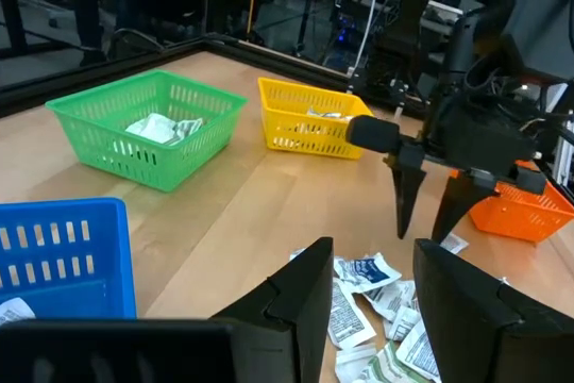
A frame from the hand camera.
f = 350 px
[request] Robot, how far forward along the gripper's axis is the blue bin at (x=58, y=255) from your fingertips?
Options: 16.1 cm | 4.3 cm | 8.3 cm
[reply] 8.3 cm
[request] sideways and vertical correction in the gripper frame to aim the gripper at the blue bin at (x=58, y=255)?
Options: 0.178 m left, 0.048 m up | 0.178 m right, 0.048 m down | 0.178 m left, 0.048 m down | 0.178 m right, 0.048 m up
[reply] 0.178 m left, 0.048 m down
